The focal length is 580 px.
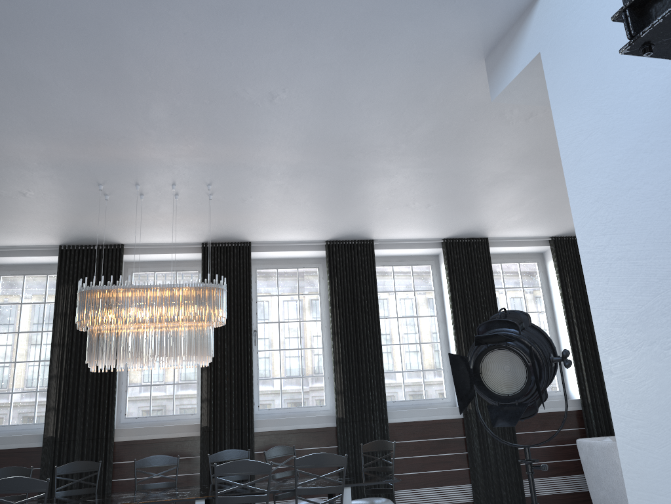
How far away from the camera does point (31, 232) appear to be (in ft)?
20.8

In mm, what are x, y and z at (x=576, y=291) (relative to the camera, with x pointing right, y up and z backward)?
(3161, -824, -7601)

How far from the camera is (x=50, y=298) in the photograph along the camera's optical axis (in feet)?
23.2

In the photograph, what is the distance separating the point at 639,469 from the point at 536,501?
0.62 m

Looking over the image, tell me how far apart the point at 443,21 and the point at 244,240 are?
438 cm

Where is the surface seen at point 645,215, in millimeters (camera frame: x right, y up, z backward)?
(1274, 54, -2384)

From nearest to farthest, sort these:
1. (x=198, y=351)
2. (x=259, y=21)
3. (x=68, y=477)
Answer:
1. (x=259, y=21)
2. (x=198, y=351)
3. (x=68, y=477)

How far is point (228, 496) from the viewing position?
4349mm

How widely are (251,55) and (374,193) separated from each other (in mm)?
2600

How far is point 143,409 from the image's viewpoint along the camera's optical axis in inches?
269

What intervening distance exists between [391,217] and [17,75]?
4088 millimetres

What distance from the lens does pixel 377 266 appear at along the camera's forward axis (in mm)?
7768

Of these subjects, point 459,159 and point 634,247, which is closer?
point 634,247

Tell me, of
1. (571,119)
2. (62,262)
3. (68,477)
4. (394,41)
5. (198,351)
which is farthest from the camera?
(62,262)

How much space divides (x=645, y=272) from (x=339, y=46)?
6.85 ft

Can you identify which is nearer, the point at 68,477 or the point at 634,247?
the point at 634,247

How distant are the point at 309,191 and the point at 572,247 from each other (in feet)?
13.4

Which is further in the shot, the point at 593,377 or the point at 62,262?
the point at 593,377

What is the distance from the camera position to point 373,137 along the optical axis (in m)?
4.66

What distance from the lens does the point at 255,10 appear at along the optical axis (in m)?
3.12

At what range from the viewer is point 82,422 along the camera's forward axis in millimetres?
6302

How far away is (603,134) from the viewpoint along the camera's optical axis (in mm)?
2633

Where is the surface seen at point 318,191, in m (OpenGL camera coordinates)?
(-0.17, 0.37, -5.70)
